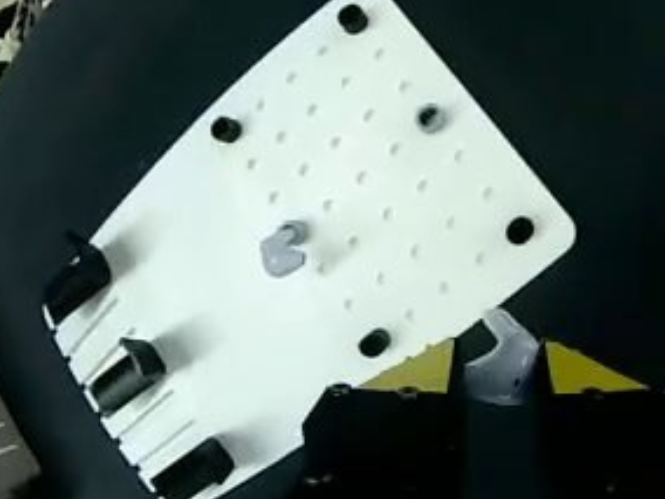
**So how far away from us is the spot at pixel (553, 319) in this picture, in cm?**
20.1

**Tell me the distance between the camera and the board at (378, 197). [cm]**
21.6

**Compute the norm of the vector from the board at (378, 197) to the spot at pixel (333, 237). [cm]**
2.7

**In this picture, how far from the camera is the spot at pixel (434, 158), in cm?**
20.6

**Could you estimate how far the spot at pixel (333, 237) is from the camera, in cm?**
22.4

